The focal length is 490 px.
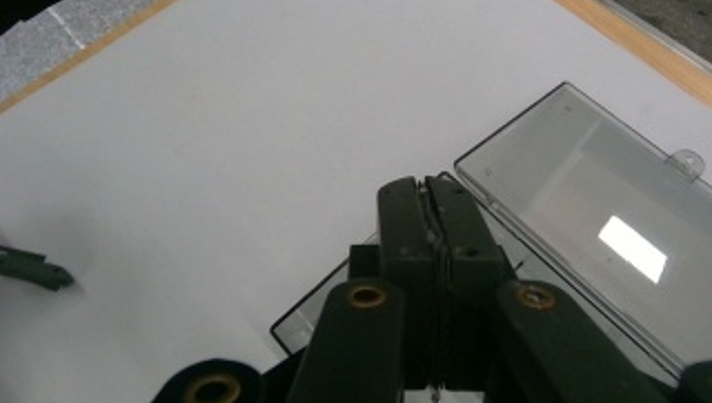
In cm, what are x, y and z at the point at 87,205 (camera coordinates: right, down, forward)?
(-17.6, 0.3, 32.6)

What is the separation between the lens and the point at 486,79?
0.332m

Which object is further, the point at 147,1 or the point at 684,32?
the point at 147,1

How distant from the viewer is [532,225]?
288 mm

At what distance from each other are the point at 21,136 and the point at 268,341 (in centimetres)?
23.7

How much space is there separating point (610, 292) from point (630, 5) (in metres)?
1.172

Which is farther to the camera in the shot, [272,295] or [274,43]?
[274,43]

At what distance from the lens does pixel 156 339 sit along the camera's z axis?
288 mm

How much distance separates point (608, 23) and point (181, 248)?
348mm

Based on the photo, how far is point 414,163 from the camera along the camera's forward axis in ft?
1.029

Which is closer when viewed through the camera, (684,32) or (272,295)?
(272,295)

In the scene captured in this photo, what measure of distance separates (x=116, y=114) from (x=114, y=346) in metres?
0.162

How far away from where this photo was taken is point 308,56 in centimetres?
35.3

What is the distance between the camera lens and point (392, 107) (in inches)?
12.99

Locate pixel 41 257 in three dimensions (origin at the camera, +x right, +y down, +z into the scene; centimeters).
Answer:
(-18.2, 3.2, 28.9)

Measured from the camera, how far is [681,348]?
10.07 inches

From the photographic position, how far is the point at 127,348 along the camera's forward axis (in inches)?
11.33

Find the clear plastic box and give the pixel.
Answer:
[624, 225]
